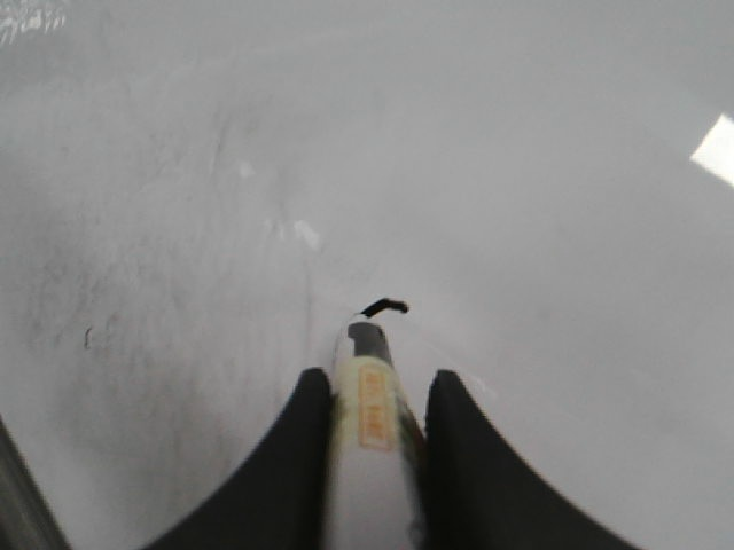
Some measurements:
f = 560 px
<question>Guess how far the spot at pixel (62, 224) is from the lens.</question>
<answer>Depth: 24.1 centimeters.</answer>
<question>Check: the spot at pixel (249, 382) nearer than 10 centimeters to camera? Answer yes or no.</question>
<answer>no</answer>
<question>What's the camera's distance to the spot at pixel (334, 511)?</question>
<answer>About 7.6 centimeters from the camera.</answer>
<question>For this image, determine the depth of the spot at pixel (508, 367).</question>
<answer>16.5 centimeters or so.</answer>
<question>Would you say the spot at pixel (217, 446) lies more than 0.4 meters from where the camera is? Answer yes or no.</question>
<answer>no</answer>
